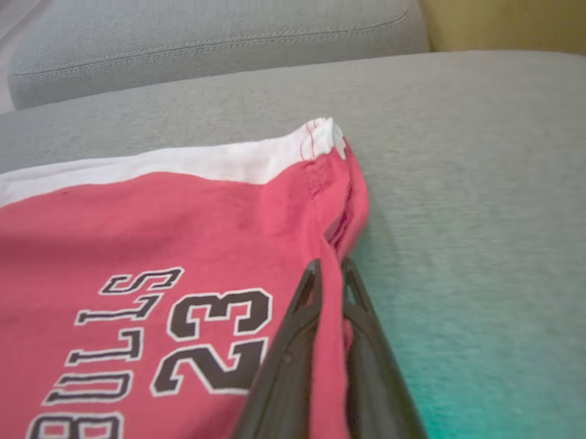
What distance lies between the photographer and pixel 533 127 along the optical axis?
0.167 m

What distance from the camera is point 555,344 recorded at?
96 millimetres

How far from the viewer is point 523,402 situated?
87 millimetres

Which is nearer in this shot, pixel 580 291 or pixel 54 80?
pixel 580 291

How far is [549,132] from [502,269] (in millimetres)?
108

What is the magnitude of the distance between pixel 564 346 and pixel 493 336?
2.6 centimetres

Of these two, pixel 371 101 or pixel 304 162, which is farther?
pixel 371 101

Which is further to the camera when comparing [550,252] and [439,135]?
[439,135]

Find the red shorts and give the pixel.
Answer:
[119, 231]

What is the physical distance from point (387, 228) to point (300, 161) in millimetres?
50

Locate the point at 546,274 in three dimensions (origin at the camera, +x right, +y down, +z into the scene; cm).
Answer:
(10.5, 2.2, 11.2)

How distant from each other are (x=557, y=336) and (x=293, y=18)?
0.397 metres

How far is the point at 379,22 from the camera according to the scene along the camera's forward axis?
1.179 ft

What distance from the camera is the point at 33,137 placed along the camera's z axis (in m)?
0.220

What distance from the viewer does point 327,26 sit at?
0.360 meters

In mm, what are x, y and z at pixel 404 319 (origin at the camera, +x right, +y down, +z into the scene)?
(43, 38, 110)

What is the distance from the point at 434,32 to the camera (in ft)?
1.273

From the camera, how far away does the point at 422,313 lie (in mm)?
110
